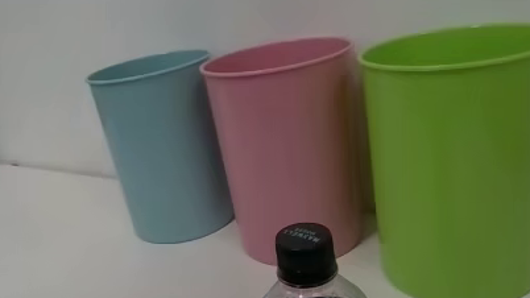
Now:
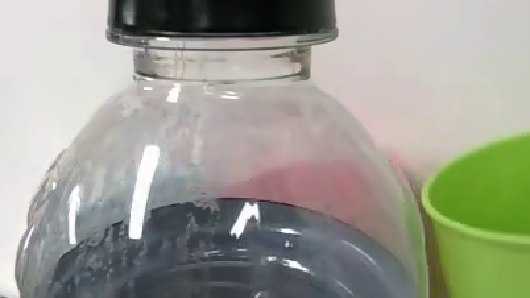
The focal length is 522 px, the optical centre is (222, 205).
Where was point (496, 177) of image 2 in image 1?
[414, 52]
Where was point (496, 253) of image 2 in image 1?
[391, 74]
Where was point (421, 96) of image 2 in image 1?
out of view
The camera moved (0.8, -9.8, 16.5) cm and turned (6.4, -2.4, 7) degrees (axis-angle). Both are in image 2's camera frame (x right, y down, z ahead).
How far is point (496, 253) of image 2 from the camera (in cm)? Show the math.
Match in image 1: (391, 74)
Lens distortion: small
Corrected for the turn = (391, 74) rotated by (-6.4, 2.4, -7) degrees = (398, 112)
Parallax in y = 112 - 253 = -141 px
Pixels from centre = 112 - 205 = -93 px
Depth = (focal length · move down - pixels from centre · move ahead) / parallax = (522 · (-9.8) - (-93) · 16.5) / (-141) = (-5115.6 - (-1534.5)) / (-141) = -3581.1 / (-141) = 25.4 cm
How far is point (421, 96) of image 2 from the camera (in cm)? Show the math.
Match in image 1: out of view, so can't triangulate
Estimated depth ≈ 39.3 cm
